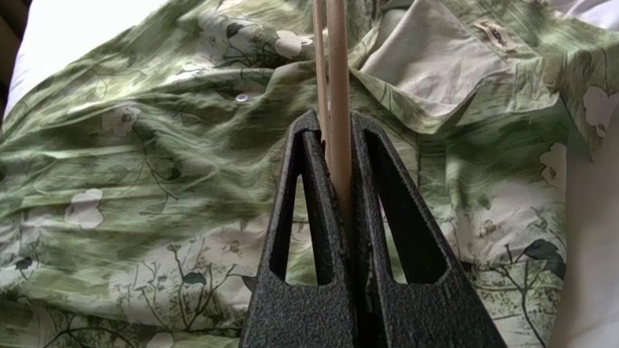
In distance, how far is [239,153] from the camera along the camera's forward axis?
1.428ft

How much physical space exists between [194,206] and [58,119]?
193mm

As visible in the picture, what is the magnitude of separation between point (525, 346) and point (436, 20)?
30.1 centimetres

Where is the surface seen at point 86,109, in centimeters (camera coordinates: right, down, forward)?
(-21.5, -6.2, 48.2)

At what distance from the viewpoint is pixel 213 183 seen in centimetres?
40.8

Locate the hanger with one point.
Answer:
(335, 21)

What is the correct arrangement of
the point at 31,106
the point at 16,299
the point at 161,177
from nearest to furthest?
the point at 16,299, the point at 161,177, the point at 31,106

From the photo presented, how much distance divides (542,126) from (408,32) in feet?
0.537

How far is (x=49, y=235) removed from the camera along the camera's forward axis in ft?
1.392

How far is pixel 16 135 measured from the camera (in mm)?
524

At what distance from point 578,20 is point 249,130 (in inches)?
11.71

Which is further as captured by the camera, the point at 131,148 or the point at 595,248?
the point at 131,148

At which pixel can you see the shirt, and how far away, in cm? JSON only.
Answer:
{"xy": [170, 130], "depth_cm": 45.0}

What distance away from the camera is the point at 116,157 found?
460 millimetres

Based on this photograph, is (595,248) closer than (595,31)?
Yes

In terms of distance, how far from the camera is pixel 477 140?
1.184 feet

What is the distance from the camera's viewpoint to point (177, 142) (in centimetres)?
44.0

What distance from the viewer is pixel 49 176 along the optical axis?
46.6cm

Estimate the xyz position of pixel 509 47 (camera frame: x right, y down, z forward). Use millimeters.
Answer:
(173, -110, 443)
